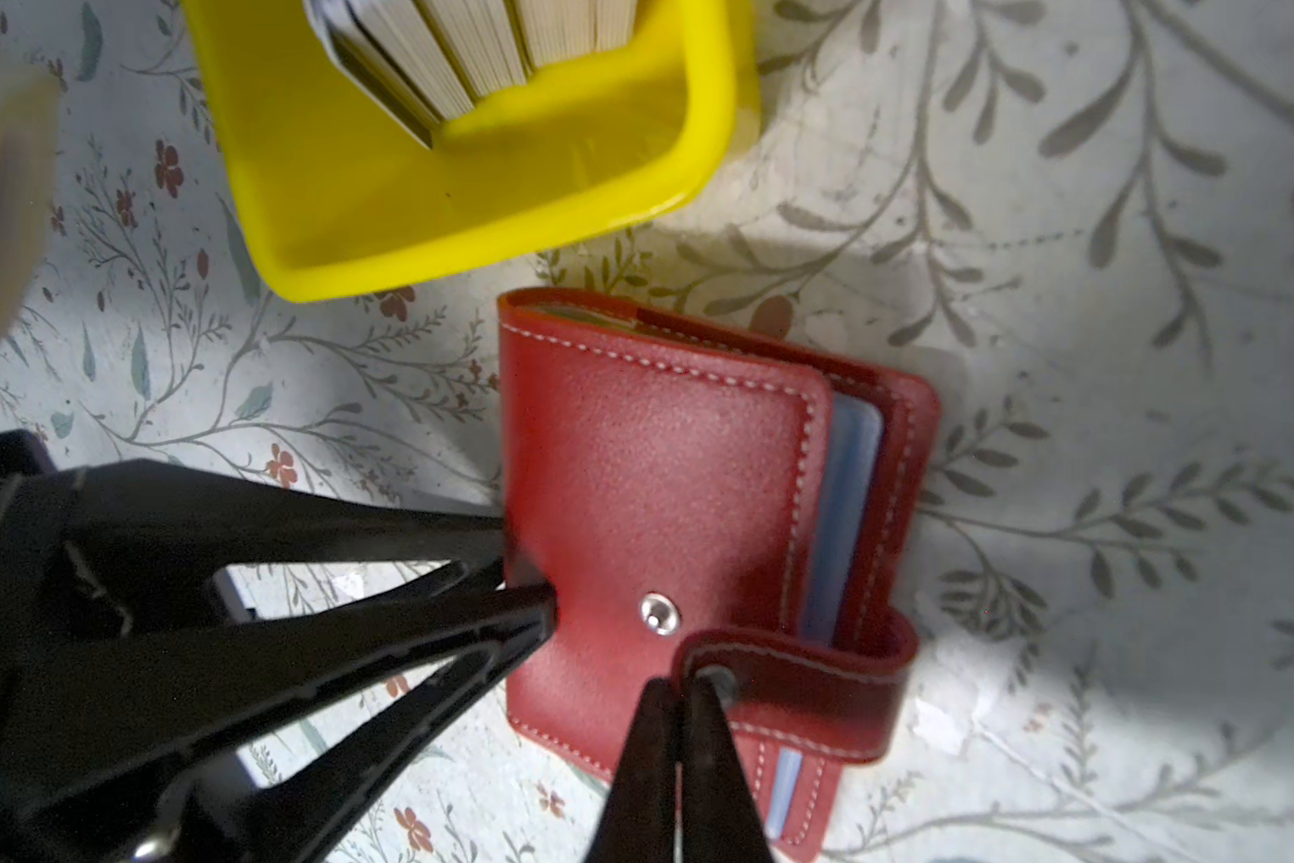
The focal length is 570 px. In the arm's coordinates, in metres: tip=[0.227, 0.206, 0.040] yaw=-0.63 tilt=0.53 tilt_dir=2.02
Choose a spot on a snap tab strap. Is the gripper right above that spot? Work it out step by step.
Snap tab strap: at (797, 673)
Going straight down, the gripper lands at: (745, 604)
Gap right in the picture ~ 0.017 m
Gap up in the picture ~ 0.005 m (measured in the arm's xy plane; from this camera angle, the point appears below the landing spot)
Picture right, in the arm's axes = (cos(yaw), sin(yaw)) = (cos(-0.63), sin(-0.63)) = (0.808, -0.589)
Picture up, in the arm's axes = (-sin(yaw), cos(yaw)) = (0.589, 0.808)
Move = gap right * picture right + gap up * picture up = 0.017 * (0.808, -0.589) + 0.005 * (0.589, 0.808) = (0.017, -0.006) m
Goal = tip + move = (0.227, 0.206) + (0.017, -0.006) = (0.244, 0.200) m
Distance to move = sqrt(0.017**2 + (-0.006)**2) = 0.018 m
Lined up (within 0.02 m)? 0.018 < 0.02, so yes
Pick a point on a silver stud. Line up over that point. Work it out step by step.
Silver stud: at (661, 611)
Going straight down, the gripper lands at: (745, 604)
Gap right in the picture ~ -0.011 m
Gap up in the picture ~ 0.005 m
Picture right, in the arm's axes = (cos(yaw), sin(yaw)) = (cos(-0.63), sin(-0.63)) = (0.808, -0.589)
Picture up, in the arm's axes = (-sin(yaw), cos(yaw)) = (0.589, 0.808)
Move = gap right * picture right + gap up * picture up = -0.011 * (0.808, -0.589) + 0.005 * (0.589, 0.808) = (-0.006, 0.011) m
Goal = tip + move = (0.227, 0.206) + (-0.006, 0.011) = (0.221, 0.217) m
Distance to move = sqrt((-0.006)**2 + 0.011**2) = 0.013 m
Lined up already (within 0.02 m)? 0.013 < 0.02, so yes
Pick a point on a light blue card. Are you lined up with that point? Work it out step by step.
Light blue card: at (854, 505)
Going straight down, the gripper lands at: (745, 604)
Gap right in the picture ~ 0.023 m
Gap up in the picture ~ 0.031 m
Picture right, in the arm's axes = (cos(yaw), sin(yaw)) = (cos(-0.63), sin(-0.63)) = (0.808, -0.589)
Picture up, in the arm's axes = (-sin(yaw), cos(yaw)) = (0.589, 0.808)
Move = gap right * picture right + gap up * picture up = 0.023 * (0.808, -0.589) + 0.031 * (0.589, 0.808) = (0.037, 0.012) m
Goal = tip + move = (0.227, 0.206) + (0.037, 0.012) = (0.264, 0.218) m
Distance to move = sqrt(0.037**2 + 0.012**2) = 0.039 m
Lined up (within 0.02 m)? 0.039 >= 0.02, so no
